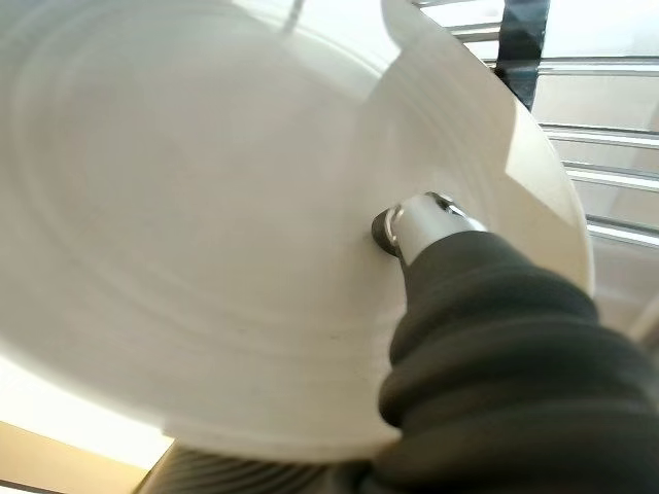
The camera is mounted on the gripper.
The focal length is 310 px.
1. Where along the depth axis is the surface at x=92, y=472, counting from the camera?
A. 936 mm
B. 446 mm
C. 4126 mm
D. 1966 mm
B
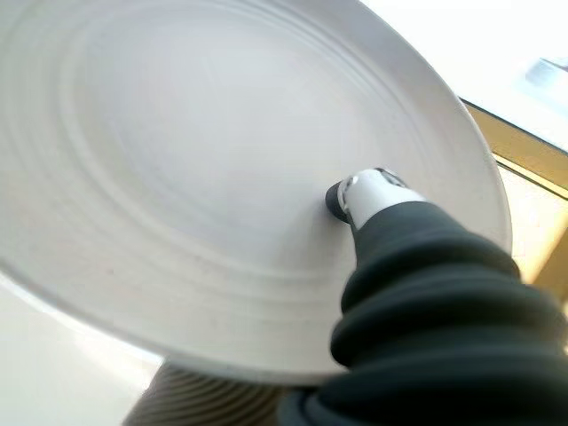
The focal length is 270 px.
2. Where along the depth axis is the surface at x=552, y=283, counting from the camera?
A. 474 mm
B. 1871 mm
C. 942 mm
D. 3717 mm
A
